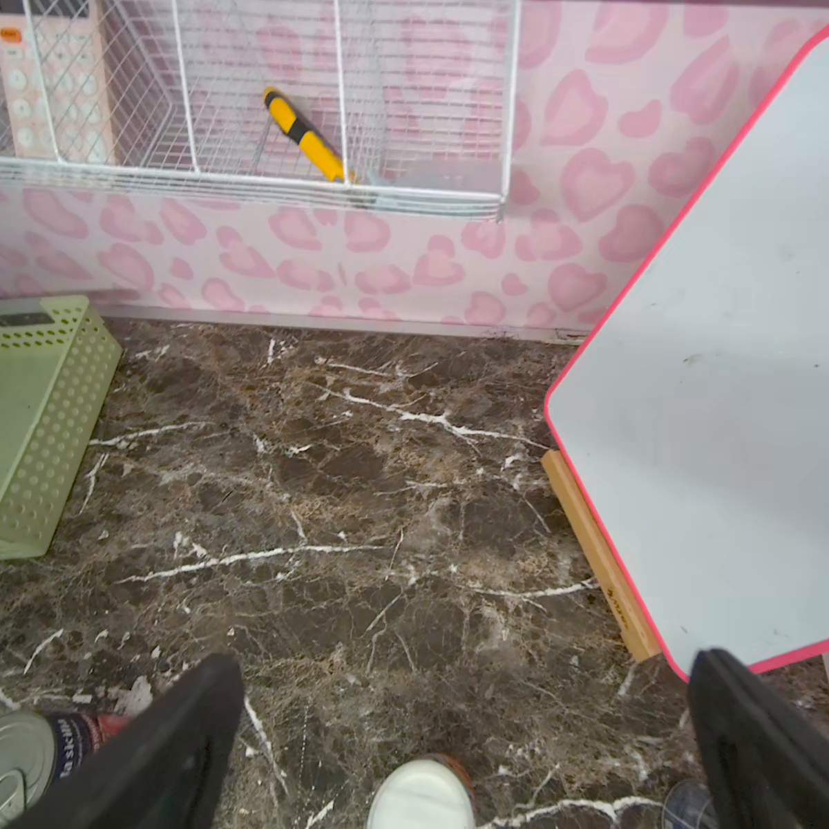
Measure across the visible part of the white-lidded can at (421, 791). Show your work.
Physical size ≈ 6.0 cm
Opposite edges: (376, 791), (472, 791)
Size in the image = 472 − 376 = 96 px
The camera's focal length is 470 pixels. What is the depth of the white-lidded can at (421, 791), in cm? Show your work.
Depth = focal length × physical size / size in the image = 470 × 6.0 / 96 = 29.4 cm
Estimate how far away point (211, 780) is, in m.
0.085
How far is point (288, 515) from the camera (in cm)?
51.2
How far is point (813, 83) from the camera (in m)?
0.279
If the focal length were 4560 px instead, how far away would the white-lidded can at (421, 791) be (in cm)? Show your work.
Depth = focal length × physical size / size in the image = 4560 × 6.0 / 96 = 285.0 cm
